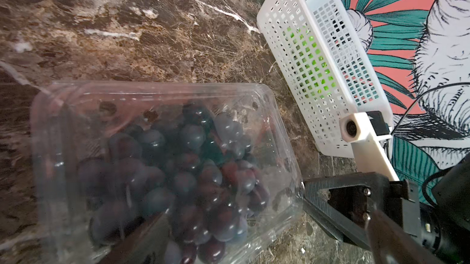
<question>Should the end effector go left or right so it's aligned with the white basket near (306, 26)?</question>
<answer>right</answer>
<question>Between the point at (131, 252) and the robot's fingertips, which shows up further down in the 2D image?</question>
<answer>the point at (131, 252)</answer>
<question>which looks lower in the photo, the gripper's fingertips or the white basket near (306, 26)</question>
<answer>the gripper's fingertips</answer>
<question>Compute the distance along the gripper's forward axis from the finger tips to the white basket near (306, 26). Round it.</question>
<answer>25 cm</answer>
